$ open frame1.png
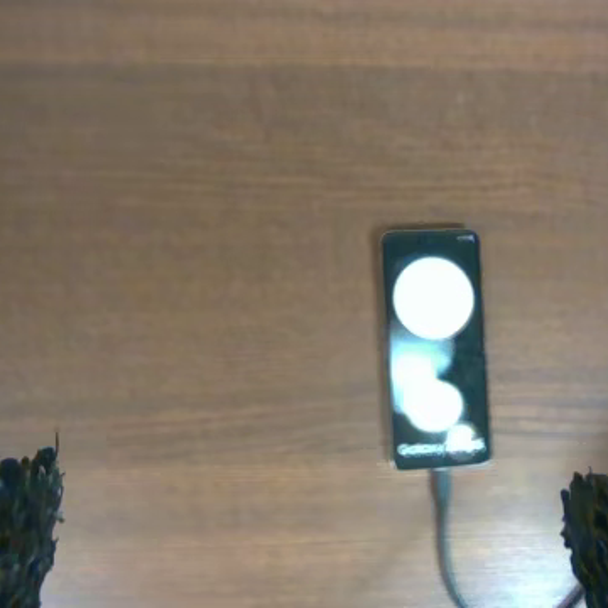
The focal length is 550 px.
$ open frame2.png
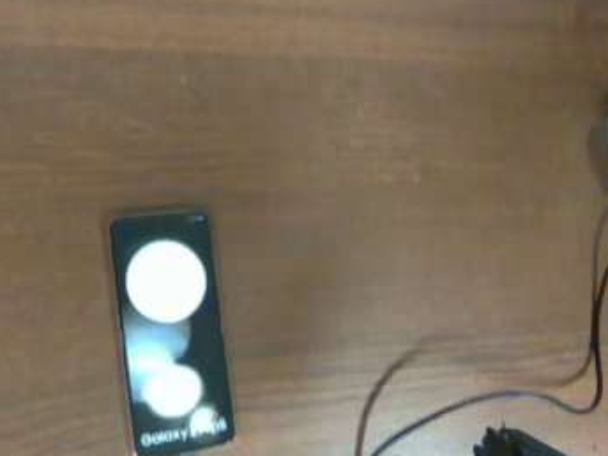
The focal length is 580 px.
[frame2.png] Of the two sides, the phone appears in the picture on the left.
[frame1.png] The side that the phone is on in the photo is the right.
